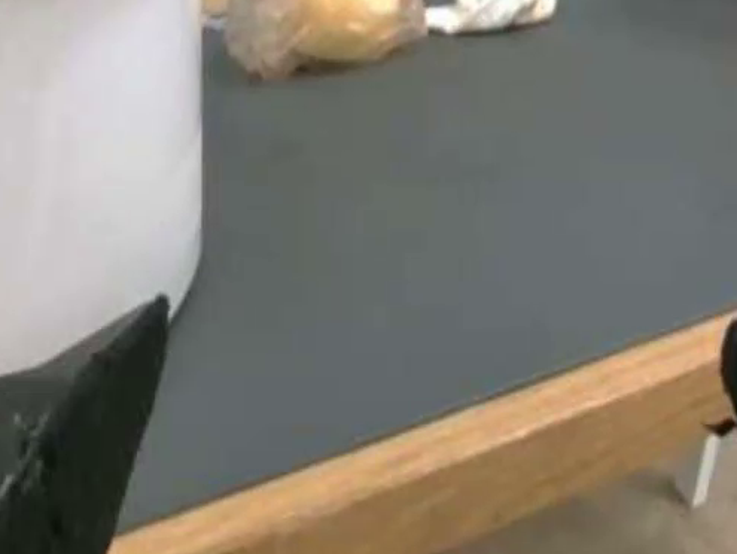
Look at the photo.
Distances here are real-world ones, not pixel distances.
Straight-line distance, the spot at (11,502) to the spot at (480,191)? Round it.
~8 inches
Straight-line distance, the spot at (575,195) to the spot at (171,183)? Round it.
~6 inches
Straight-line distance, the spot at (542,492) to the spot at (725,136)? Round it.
~7 inches
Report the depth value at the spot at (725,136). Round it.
~12 inches
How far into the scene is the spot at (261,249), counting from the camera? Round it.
~10 inches
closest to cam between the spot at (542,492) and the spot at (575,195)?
the spot at (542,492)
